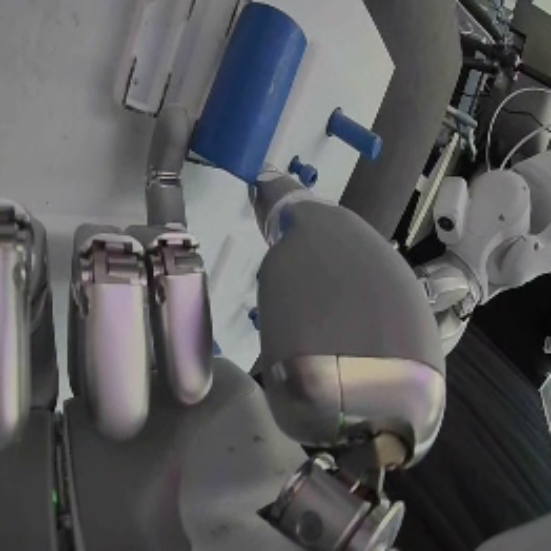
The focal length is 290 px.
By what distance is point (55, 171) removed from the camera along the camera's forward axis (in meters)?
0.093

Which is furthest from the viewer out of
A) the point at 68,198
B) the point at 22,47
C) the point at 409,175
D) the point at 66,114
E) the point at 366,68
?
the point at 409,175

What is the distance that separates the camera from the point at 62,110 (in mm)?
82

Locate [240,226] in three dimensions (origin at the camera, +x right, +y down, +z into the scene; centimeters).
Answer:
(-2.6, -2.9, 21.0)

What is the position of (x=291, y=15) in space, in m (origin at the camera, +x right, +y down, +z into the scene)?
(0.015, -0.120, 0.138)

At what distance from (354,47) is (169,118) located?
178mm

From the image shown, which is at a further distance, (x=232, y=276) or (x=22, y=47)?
(x=232, y=276)

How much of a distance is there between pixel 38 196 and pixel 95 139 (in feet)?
0.111

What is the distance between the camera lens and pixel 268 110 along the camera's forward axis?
107 mm

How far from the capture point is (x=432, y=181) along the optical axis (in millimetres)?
1451

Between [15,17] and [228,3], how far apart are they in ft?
0.308

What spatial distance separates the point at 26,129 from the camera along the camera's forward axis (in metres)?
0.074

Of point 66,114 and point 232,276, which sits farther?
point 232,276

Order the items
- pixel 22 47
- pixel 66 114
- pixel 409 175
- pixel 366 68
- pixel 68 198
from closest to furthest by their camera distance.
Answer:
pixel 22 47 < pixel 66 114 < pixel 68 198 < pixel 366 68 < pixel 409 175

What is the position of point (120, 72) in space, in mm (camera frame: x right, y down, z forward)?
(-63, -66, 91)

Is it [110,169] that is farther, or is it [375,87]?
[375,87]

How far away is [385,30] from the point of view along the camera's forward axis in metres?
0.232

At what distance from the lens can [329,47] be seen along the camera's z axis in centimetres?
17.6

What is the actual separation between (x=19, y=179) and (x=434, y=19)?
1.615 ft

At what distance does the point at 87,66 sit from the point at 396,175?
0.504 meters

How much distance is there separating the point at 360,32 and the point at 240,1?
0.146 meters

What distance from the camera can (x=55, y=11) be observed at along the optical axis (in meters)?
0.059

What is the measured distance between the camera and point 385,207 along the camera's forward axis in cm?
52.5
